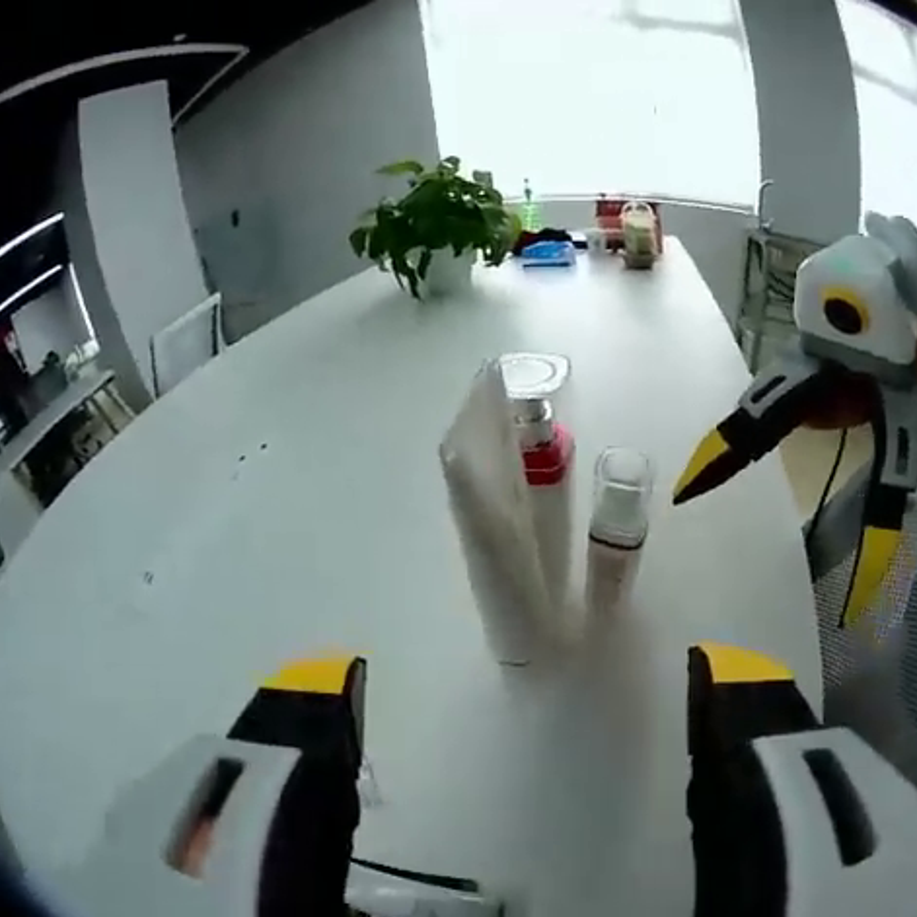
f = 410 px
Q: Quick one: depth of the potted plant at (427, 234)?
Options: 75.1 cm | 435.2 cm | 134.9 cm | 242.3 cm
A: 75.1 cm
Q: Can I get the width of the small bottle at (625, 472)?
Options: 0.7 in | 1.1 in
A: 1.1 in
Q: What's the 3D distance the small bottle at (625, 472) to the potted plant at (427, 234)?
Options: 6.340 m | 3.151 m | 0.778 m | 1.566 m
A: 0.778 m
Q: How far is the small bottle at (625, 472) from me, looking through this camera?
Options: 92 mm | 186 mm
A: 186 mm
